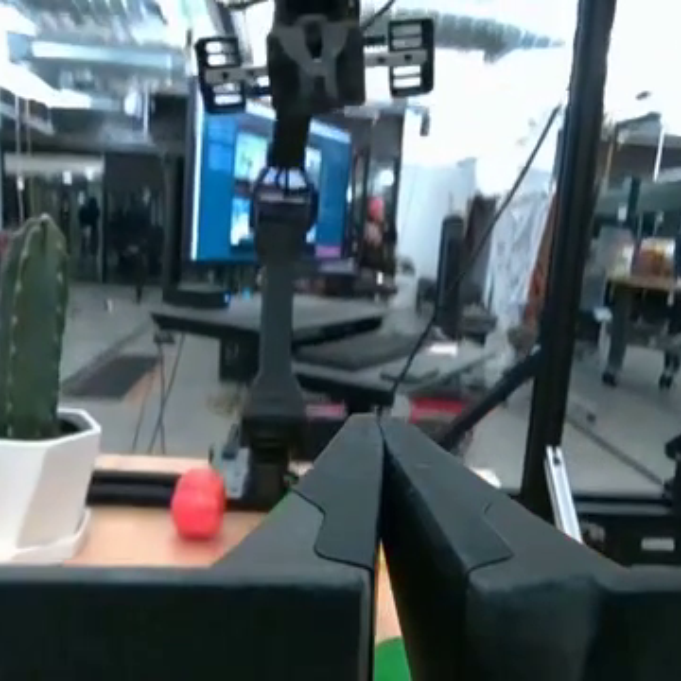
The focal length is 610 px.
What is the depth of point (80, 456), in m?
0.64
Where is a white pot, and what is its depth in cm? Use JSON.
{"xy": [25, 475], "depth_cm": 59.8}
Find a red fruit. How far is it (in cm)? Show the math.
Location: (197, 500)
Endpoints: (198, 470), (198, 538)
Apparent size = 538 - 470 = 68 px
Actual size ≈ 7.6 cm
Depth = focal length · actual size / apparent size = 610 · 7.6 / 68 = 68.2 cm
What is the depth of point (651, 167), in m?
4.75
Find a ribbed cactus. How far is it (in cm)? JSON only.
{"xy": [34, 286], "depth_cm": 60.2}
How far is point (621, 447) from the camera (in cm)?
373.1
